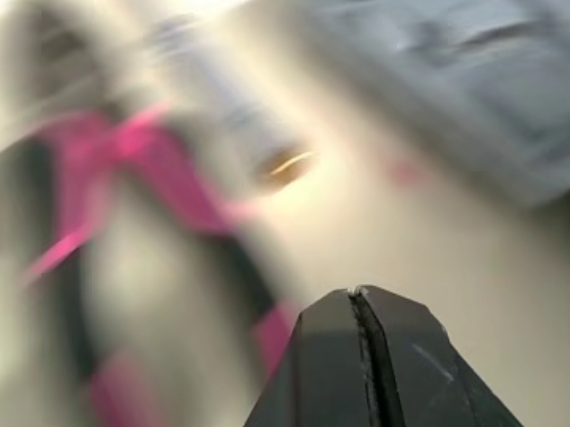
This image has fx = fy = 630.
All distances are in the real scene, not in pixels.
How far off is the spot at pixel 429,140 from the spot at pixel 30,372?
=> ~5.5 inches
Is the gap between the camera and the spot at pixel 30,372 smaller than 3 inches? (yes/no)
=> no
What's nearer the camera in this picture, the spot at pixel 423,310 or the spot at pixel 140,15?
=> the spot at pixel 423,310
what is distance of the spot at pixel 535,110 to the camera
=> ~8.7 inches
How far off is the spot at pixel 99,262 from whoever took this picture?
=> ~5.9 inches
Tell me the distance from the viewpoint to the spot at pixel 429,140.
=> ~8.2 inches
